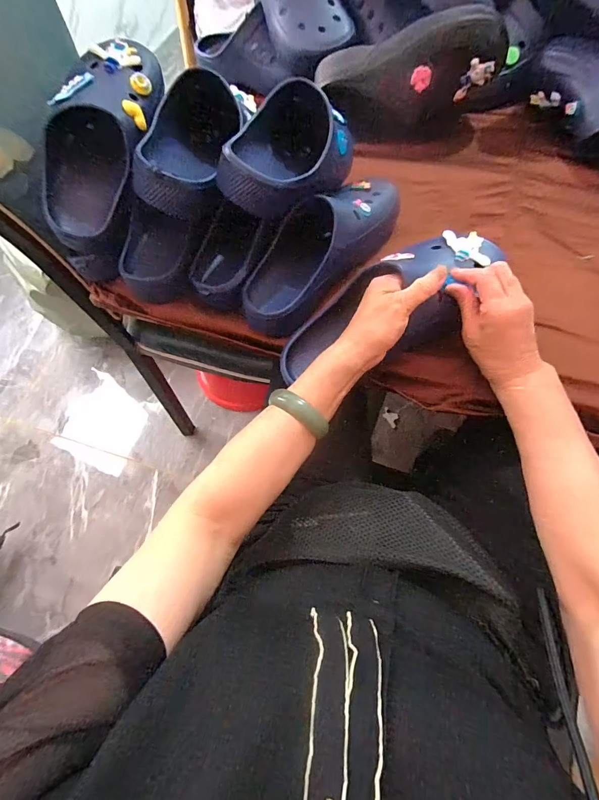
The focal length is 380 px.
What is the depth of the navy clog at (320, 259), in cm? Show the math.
Edge pixels: (247, 322), (392, 184)
Physical size: about 24.7 cm
Apparent size = sqrt((392 - 247)^2 + (322 - 184)^2) = 200 px
Distance = focal length * physical size / apparent size = 380 * 24.7 / 200 = 46.9 cm
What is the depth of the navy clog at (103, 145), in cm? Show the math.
Edge pixels: (135, 41), (65, 246)
Physical size: about 25.9 cm
Apparent size = sqrt((135 - 65)^2 + (246 - 41)^2) = 217 px
Distance = focal length * physical size / apparent size = 380 * 25.9 / 217 = 45.4 cm
